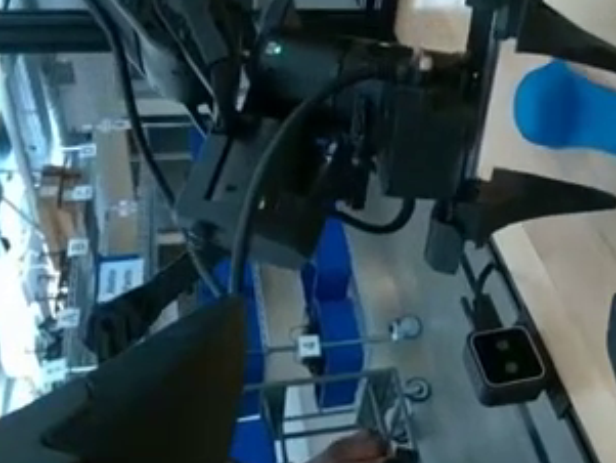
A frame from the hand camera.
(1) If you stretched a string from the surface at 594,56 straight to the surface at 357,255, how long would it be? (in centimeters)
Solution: 367.4cm
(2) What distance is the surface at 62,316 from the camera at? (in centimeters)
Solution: 336.0cm
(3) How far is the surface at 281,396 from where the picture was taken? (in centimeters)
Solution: 338.7cm
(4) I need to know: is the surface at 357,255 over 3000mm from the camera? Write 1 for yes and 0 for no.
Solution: 1
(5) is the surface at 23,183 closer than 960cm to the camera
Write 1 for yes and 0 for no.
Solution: 1
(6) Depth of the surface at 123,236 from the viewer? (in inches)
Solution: 147.4in
